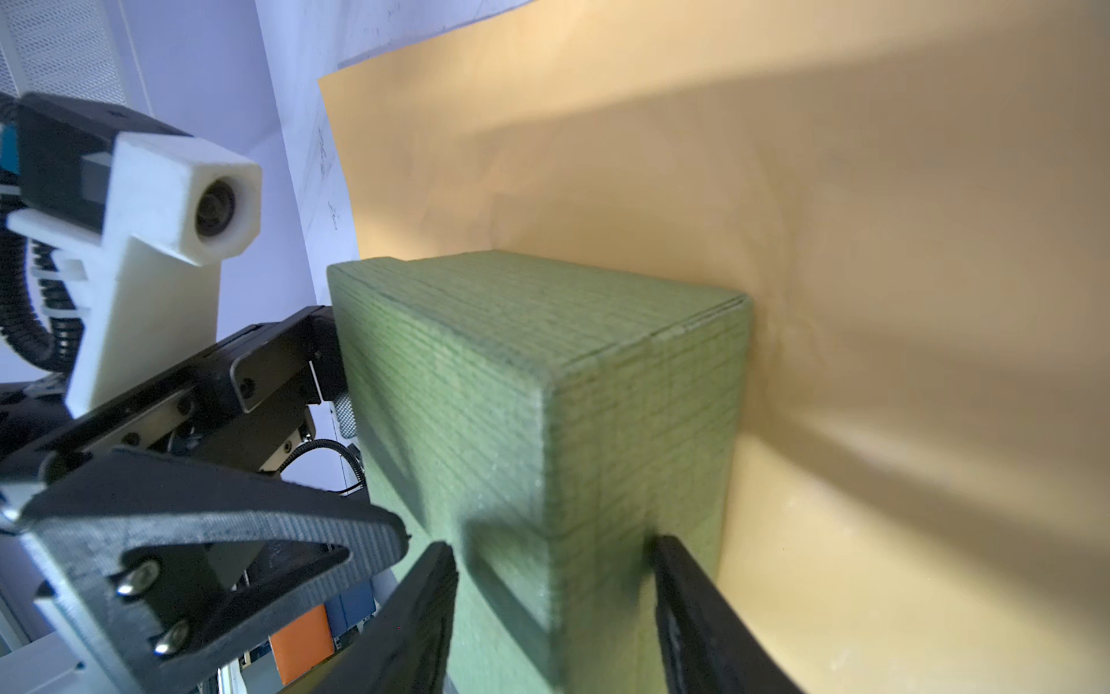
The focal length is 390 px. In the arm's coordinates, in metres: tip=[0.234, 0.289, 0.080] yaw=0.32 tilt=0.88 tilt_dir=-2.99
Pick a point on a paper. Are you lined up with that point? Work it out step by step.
Paper: at (853, 160)
Where the gripper would land if lowered straight down: (550, 561)
Offset right in the picture: about 0.027 m
Offset up in the picture: about 0.086 m
Picture right, in the arm's axes = (cos(yaw), sin(yaw)) = (cos(0.32), sin(0.32)) = (0.949, 0.315)
Picture up, in the arm's axes = (-sin(yaw), cos(yaw)) = (-0.315, 0.949)
Move = offset right * picture right + offset up * picture up = 0.027 * (0.949, 0.315) + 0.086 * (-0.315, 0.949) = (-0.001, 0.090) m
Target = tip + move = (0.234, 0.289) + (-0.001, 0.090) = (0.233, 0.379) m
Distance to move = sqrt((-0.001)^2 + 0.090^2) = 0.090 m
Lined up (within 0.02 m)? 0.090 >= 0.02, so no
